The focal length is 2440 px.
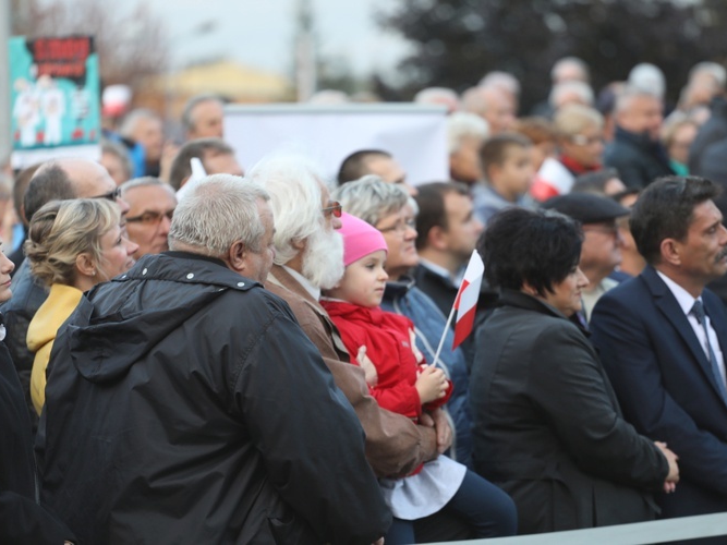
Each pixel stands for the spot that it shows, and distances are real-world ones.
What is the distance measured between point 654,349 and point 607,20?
37.6 m

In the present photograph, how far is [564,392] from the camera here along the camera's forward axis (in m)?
9.74

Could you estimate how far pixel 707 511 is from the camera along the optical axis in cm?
1052

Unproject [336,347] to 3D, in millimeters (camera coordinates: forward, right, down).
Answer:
(8594, -96, 263)

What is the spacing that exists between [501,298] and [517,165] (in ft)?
26.3

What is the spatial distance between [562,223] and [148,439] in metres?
3.47

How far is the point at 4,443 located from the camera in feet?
24.1

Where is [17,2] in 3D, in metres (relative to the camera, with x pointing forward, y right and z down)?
(66.99, -9.48, -7.40)

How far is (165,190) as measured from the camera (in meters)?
11.8

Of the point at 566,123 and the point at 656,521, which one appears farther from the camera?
the point at 566,123

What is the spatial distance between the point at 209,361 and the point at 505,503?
8.84 feet

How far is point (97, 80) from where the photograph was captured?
16.1m

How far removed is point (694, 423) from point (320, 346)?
2630 millimetres

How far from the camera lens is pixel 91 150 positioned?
15322 mm

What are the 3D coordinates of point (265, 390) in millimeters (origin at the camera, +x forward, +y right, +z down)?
(7232, -291, 351)

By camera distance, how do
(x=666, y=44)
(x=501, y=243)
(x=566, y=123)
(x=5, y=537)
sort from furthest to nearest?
(x=666, y=44)
(x=566, y=123)
(x=501, y=243)
(x=5, y=537)

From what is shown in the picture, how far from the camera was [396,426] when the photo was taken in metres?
8.74

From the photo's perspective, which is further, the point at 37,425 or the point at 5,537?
the point at 37,425

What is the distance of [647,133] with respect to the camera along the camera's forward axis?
67.5 feet

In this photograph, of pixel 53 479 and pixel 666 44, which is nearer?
pixel 53 479

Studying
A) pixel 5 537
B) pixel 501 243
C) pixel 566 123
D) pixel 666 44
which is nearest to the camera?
pixel 5 537

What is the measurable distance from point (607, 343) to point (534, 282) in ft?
1.91

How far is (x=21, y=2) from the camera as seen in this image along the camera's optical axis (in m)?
67.1
